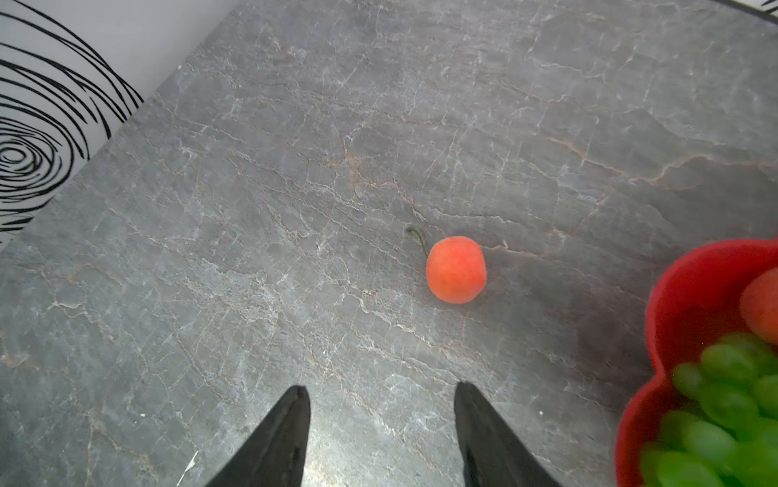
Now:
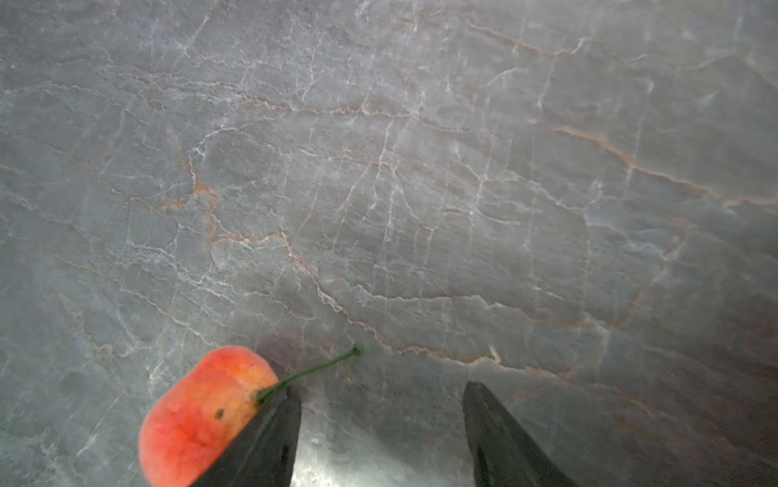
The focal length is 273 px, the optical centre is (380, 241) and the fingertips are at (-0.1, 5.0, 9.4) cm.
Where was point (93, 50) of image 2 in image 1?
[289, 80]
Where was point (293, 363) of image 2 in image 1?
[397, 244]
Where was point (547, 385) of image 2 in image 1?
[531, 259]
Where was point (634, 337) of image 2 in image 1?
[578, 239]
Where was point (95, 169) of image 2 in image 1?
[289, 143]
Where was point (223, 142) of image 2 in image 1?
[363, 133]
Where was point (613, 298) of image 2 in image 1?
[569, 221]
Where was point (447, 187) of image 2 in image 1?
[486, 163]
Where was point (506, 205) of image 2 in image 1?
[516, 174]
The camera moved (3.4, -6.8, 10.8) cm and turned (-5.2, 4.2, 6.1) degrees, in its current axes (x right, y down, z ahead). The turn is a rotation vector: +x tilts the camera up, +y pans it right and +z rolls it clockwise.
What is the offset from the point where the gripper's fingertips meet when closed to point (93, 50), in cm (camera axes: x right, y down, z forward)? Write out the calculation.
Match in image 1: (289, 80)
Lens distortion: small
With the camera's turn undone = (289, 80) rotated by (5.2, -4.2, -6.1) degrees = (240, 52)
Shift in x = 240 − 93 = 147 px
Pixels from centre = 240 − 380 = -140 px
Depth = (focal length × move right − pixels from centre × move ahead) ÷ shift = (273 × 3.4 − (-140) × 10.8) ÷ 147 = (928.2 − (-1512)) ÷ 147 = 2440.2 ÷ 147 = 16.6 cm
Right of the camera ≈ -17.4 cm
Down from the camera ≈ -10.9 cm
From the fingertips = (right, down, depth) − fingertips = (-17.4, -10.9, 16.6) − (-0.1, 5.0, 9.4) = (-17.3, -15.9, 7.2) cm
Is that point where the fingertips would close? no
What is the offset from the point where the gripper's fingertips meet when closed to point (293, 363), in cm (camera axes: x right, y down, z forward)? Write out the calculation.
Match in image 1: (397, 244)
Lens distortion: small
With the camera's turn undone = (397, 244) rotated by (5.2, -4.2, -6.1) degrees = (376, 218)
Shift in y = 218 − 363 = -145 px
Pixels from centre = 218 − 241 = -23 px
Depth = (focal length × move down − pixels from centre × move ahead) ÷ shift = (273 × (-6.8) − (-23) × 10.8) ÷ (-145) = (-1856.4 − (-248.4)) ÷ (-145) = -1608 ÷ (-145) = 11.1 cm
Right of the camera ≈ -3.5 cm
Down from the camera ≈ 4.6 cm
From the fingertips = (right, down, depth) − fingertips = (-3.5, 4.6, 11.1) − (-0.1, 5.0, 9.4) = (-3.4, -0.4, 1.7) cm
Is that point where the fingertips would close? no
